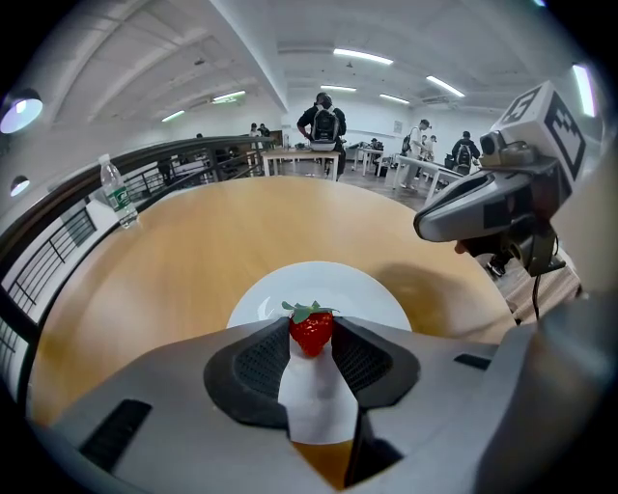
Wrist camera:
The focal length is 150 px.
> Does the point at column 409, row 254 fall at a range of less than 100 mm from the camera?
no
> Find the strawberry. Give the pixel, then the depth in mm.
column 311, row 329, 94 mm
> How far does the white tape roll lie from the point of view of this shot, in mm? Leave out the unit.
no white tape roll in this image
